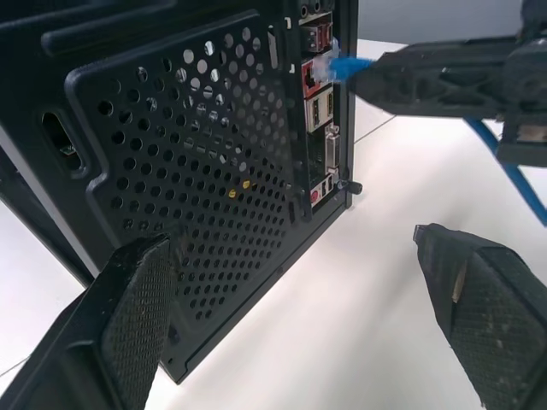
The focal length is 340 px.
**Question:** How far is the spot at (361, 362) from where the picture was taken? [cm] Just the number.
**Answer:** 18.1

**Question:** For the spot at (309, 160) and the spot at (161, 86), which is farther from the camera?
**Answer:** spot at (309, 160)

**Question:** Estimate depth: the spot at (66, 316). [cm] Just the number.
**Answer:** 6.0

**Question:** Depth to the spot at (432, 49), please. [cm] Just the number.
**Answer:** 13.1

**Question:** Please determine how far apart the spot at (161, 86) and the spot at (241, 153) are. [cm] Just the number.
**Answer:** 5.0

